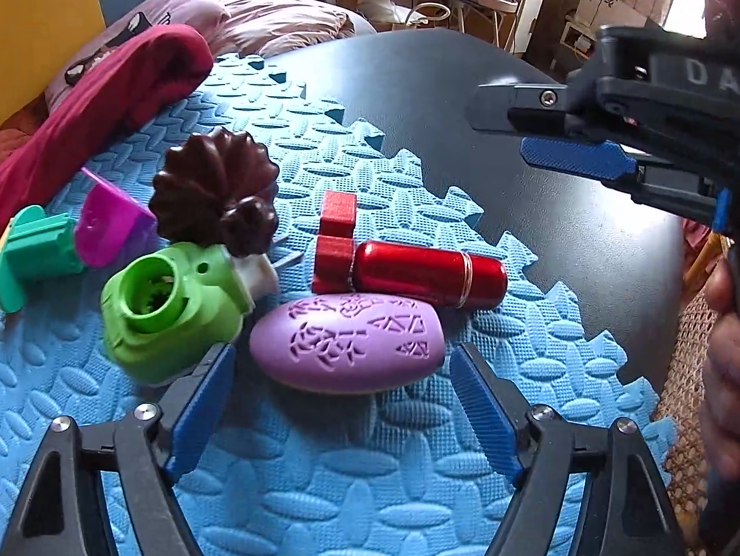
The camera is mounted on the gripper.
| the dark red cloth depth (from camera) | 7 inches |
| depth reading for the blue foam mat at (x=324, y=484) | 4 inches |
| camera range to the red block at (x=337, y=233) | 5 inches |
| purple carved egg in view | yes |
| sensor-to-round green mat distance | not in the image |
